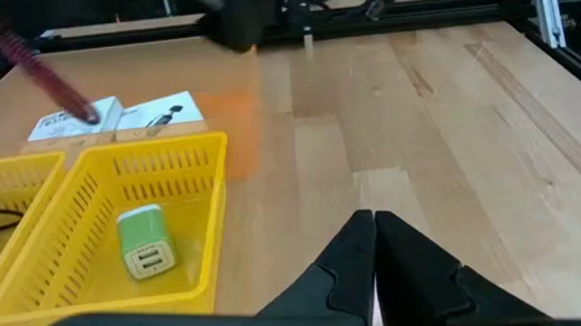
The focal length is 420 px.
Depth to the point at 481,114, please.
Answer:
407 mm
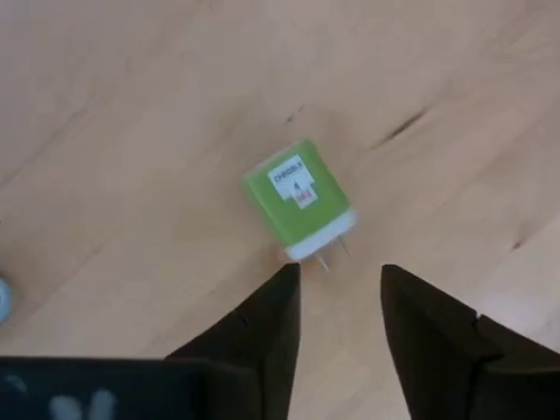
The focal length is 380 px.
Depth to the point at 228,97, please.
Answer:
153 mm
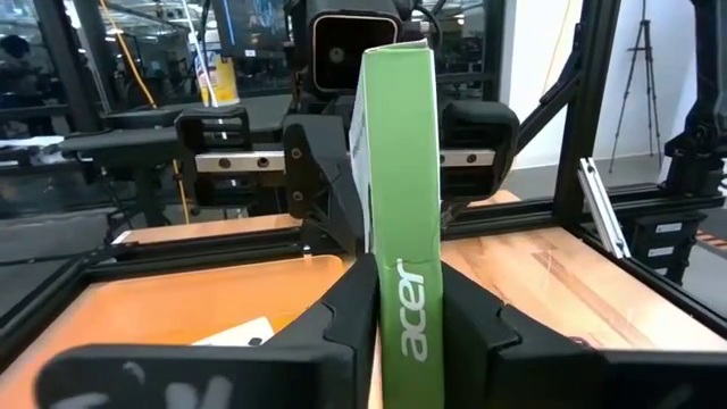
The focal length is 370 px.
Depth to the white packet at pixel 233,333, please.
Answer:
372 mm
